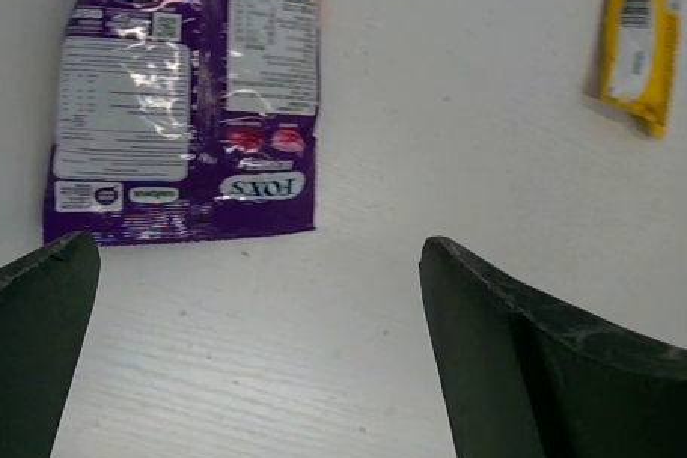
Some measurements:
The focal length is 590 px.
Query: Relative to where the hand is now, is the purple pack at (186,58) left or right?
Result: The answer is left.
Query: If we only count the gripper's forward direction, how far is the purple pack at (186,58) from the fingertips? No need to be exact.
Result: 128 millimetres.
